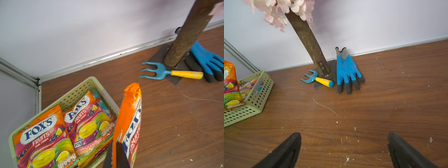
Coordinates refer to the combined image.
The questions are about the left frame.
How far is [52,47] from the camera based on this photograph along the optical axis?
1.185 ft

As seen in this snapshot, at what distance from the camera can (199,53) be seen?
0.367 meters

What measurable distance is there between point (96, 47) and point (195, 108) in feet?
1.440

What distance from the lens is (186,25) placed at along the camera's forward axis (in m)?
0.264

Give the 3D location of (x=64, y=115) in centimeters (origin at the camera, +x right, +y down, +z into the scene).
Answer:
(-14.5, 9.1, 28.7)

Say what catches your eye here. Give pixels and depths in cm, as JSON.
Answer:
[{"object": "pale yellow-green basket", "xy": [74, 93], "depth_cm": 32.0}]

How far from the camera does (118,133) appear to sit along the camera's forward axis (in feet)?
0.287

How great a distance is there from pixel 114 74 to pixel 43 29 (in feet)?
0.883

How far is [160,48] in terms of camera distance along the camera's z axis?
430 mm

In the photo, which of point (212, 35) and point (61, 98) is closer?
point (61, 98)

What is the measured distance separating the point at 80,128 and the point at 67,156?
6.3 centimetres

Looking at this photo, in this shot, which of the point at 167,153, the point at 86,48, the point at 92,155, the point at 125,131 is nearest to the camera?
the point at 125,131

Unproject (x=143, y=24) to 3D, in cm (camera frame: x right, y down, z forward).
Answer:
(12.4, -21.8, 37.8)

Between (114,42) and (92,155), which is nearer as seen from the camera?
(92,155)

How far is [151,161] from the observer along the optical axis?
27.0 cm

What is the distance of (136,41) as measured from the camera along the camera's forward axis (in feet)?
1.442

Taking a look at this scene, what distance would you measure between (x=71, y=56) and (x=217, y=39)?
0.660 metres

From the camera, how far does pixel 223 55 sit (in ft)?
1.277
